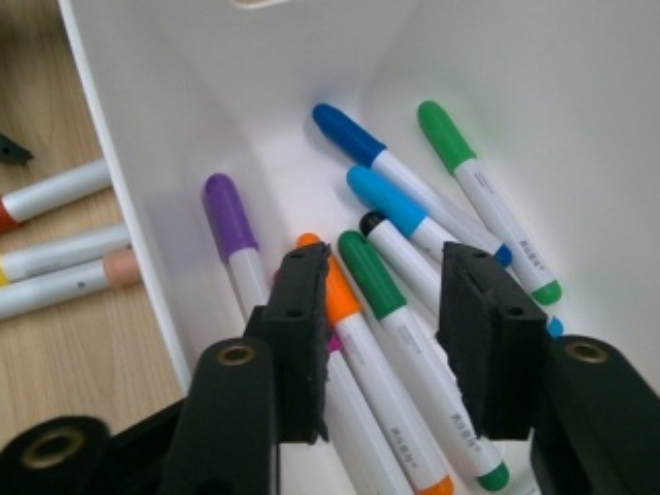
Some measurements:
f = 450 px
the green marker located at column 417, row 361 z-depth: 8 inches
the green marker located at column 417, row 361 distance from the bin located at column 654, row 186: 5 inches
the bin located at column 654, row 186 range from camera: 7 inches
distance from point column 312, row 458 to point column 48, row 168: 8 inches
point column 454, row 93 depth: 10 inches
deeper object, point column 339, row 250 vs point column 630, row 159: point column 339, row 250
measured distance point column 339, row 250 to point column 454, row 93: 4 inches
estimated 3D distance, point column 630, row 159 to point column 316, row 102: 6 inches
